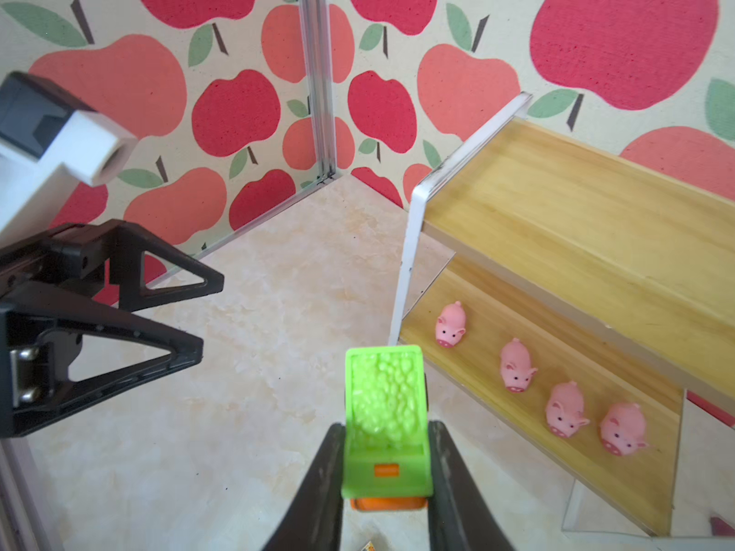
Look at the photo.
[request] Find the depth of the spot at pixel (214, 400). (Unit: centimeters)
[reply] 47.8 cm
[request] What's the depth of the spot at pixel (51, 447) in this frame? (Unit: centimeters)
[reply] 44.2 cm
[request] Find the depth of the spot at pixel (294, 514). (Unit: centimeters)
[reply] 6.3 cm
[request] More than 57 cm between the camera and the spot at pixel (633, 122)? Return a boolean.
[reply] false
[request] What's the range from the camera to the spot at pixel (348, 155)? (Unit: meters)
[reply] 0.769 m
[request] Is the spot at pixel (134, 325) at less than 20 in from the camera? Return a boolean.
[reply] true
